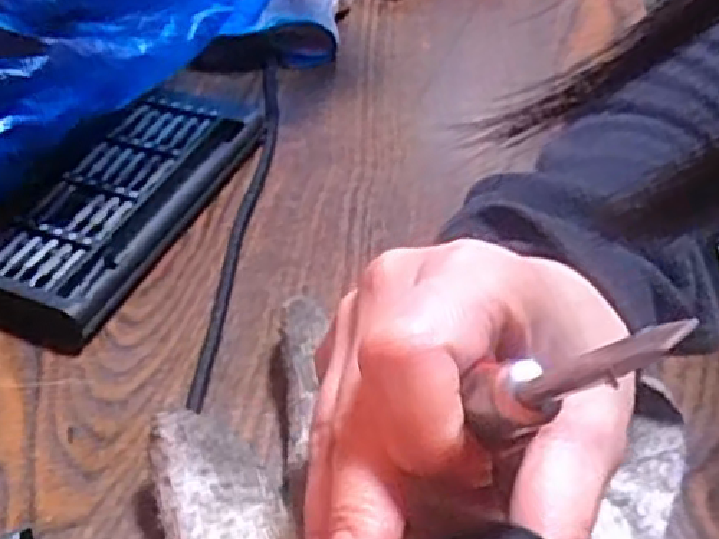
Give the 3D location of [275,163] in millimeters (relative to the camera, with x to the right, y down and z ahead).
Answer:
(-38, -47, 406)

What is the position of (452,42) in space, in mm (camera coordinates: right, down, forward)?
(45, -118, 502)

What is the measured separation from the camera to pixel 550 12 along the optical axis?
20.68 inches

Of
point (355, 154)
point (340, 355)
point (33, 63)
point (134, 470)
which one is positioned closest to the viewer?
point (340, 355)

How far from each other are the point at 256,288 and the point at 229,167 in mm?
74

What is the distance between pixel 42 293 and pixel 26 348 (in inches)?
0.82

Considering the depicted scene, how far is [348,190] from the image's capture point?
0.395 meters

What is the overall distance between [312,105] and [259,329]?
0.157 m

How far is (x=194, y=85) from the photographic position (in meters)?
0.448

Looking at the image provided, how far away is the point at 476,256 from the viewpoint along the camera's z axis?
21.0 cm

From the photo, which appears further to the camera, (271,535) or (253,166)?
(253,166)

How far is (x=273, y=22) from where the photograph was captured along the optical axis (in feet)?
1.474

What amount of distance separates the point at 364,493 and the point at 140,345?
0.511ft

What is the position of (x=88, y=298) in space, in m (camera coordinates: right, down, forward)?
(-0.098, 0.010, 0.318)

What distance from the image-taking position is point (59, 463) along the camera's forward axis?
0.272 m

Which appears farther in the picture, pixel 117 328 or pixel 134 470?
pixel 117 328

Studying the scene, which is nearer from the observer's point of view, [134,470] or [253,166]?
[134,470]

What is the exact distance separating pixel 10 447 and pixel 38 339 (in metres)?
0.049

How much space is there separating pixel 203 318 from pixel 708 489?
16.7 centimetres

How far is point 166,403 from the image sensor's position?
0.297 metres

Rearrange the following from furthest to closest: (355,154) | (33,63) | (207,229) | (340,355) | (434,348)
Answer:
(355,154), (207,229), (33,63), (340,355), (434,348)

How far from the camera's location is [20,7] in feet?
0.978

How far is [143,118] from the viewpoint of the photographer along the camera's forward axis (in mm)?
404
